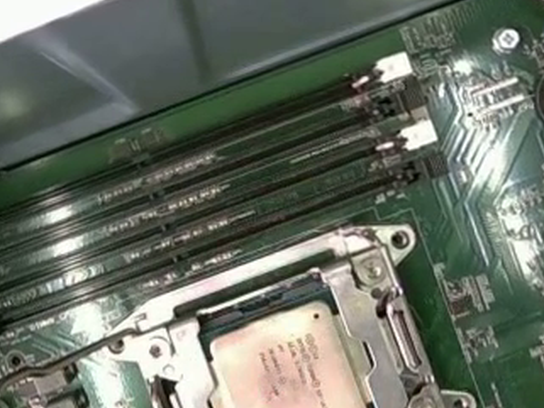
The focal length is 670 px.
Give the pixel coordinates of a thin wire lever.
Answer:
(55, 361)

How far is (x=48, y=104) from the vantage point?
0.15 metres

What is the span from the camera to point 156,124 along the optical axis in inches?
8.04

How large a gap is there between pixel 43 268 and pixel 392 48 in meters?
0.13

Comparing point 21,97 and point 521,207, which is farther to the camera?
point 521,207

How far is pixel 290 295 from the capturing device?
20.6 cm

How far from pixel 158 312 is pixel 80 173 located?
4.9cm

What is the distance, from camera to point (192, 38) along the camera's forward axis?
13.3 cm

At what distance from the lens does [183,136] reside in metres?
0.20

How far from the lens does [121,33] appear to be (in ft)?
0.36

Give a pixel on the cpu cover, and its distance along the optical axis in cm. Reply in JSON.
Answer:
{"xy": [392, 330], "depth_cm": 20.6}

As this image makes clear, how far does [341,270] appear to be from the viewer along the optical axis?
0.20 metres

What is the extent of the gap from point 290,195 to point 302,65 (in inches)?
1.57

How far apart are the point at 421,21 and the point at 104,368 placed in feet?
0.48

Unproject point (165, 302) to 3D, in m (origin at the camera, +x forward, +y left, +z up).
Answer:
(0.207, 0.033, -0.030)

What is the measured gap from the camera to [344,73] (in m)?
0.21

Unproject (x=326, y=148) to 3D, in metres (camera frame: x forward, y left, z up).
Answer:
(0.206, -0.016, 0.017)

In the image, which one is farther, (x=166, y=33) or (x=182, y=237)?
(x=182, y=237)
